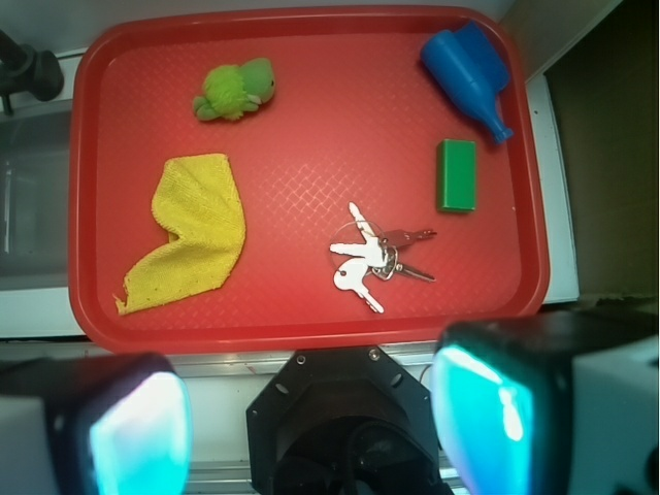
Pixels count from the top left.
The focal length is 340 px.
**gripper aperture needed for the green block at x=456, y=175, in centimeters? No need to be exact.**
3 centimeters

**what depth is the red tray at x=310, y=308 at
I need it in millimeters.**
290 millimeters

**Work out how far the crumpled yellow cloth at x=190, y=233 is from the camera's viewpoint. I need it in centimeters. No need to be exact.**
27 centimeters

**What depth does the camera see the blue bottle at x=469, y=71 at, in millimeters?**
287 millimeters

